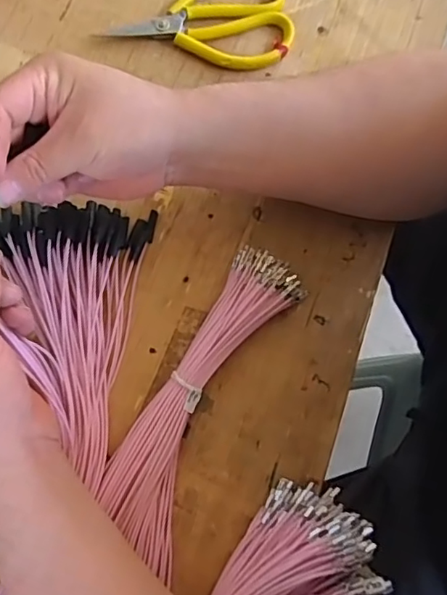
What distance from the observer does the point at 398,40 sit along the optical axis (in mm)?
514

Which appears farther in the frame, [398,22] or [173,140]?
[398,22]

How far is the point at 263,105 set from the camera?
0.360 m

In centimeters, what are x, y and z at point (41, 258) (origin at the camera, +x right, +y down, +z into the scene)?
(-13.2, -2.9, 37.9)

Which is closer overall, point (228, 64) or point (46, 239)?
point (46, 239)

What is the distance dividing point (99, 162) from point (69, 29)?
21.6cm

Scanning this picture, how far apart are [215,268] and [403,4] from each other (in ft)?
0.980

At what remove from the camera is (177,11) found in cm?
47.5

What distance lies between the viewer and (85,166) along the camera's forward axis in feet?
1.030

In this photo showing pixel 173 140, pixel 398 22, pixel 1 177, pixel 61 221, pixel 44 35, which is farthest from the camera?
pixel 398 22

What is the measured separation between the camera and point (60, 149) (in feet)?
0.988

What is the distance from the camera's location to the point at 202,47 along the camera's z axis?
471mm

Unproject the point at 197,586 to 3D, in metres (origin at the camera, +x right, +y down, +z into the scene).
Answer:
(-0.020, 0.191, 0.362)

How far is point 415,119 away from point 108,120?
208mm

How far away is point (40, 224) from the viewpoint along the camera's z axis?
0.384 meters

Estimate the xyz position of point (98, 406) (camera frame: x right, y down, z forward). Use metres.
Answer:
(-0.088, 0.076, 0.370)

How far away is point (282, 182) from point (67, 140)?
0.526 feet

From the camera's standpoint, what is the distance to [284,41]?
49.5cm

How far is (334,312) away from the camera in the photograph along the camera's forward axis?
44.1 cm

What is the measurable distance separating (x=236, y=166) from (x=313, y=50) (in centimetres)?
18.8

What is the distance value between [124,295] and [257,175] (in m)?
0.127

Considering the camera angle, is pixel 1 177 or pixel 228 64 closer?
pixel 1 177

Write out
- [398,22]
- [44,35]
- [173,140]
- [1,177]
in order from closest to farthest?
[1,177] → [173,140] → [44,35] → [398,22]
